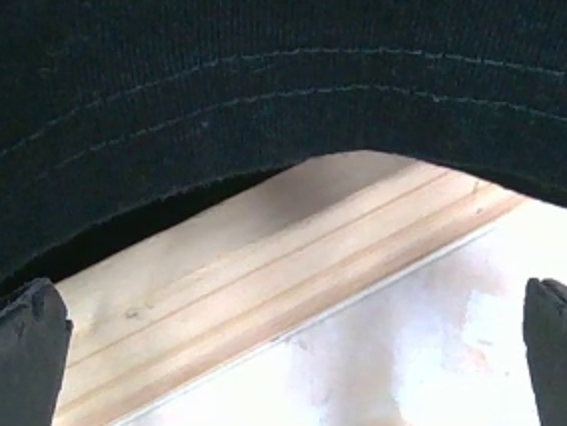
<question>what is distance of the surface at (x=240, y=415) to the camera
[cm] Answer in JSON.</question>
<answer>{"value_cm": 22.1}</answer>
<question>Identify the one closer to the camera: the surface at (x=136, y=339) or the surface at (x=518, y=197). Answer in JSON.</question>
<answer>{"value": "surface at (x=136, y=339)"}</answer>
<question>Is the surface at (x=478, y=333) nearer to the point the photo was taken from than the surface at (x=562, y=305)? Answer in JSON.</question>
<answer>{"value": false}</answer>
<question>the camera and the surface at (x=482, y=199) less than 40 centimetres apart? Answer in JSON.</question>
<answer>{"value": true}</answer>
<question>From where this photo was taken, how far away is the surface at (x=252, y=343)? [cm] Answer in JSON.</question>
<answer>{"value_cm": 22.8}</answer>
